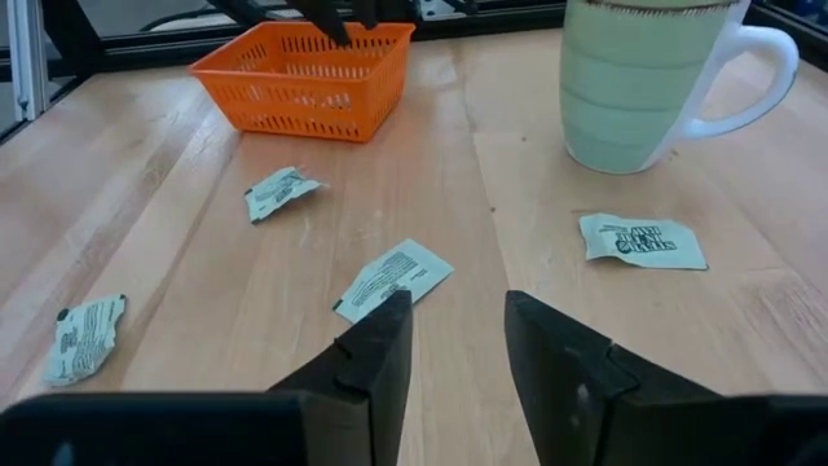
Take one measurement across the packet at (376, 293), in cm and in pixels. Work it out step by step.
Real size ≈ 6.0 cm
Endpoints: (342, 316), (435, 254)
Apparent size = √((435 - 342)² + (316 - 254)²) = 112 px
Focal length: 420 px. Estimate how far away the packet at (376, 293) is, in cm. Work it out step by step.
Depth = focal length · real size / apparent size = 420 · 6.0 / 112 = 22.5 cm
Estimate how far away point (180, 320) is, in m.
0.214
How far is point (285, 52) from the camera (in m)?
0.399
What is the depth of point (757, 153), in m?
0.275
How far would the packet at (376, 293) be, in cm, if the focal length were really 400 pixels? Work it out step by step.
Depth = focal length · real size / apparent size = 400 · 6.0 / 112 = 21.4 cm
